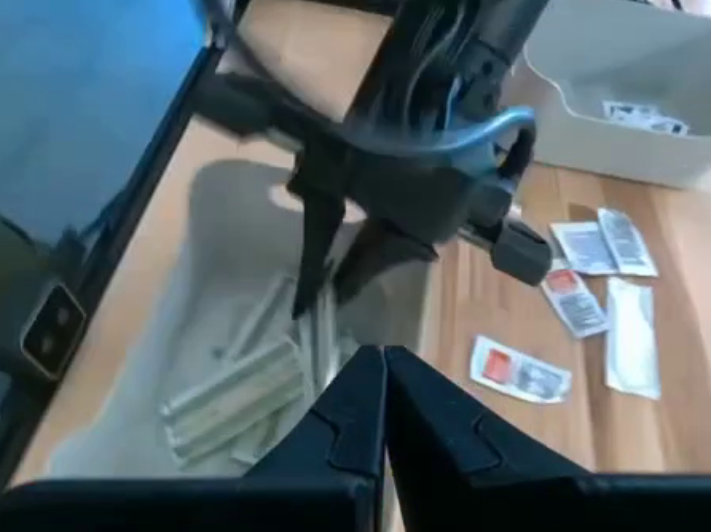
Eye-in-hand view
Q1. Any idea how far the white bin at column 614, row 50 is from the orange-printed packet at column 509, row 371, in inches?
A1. Looks like 13.5 in.

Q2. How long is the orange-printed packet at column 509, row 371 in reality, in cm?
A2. Around 6.1 cm long.

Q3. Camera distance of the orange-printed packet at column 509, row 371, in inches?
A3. It's roughly 13.0 in from the lens.

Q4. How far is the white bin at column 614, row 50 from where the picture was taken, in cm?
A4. About 47.7 cm from the camera.

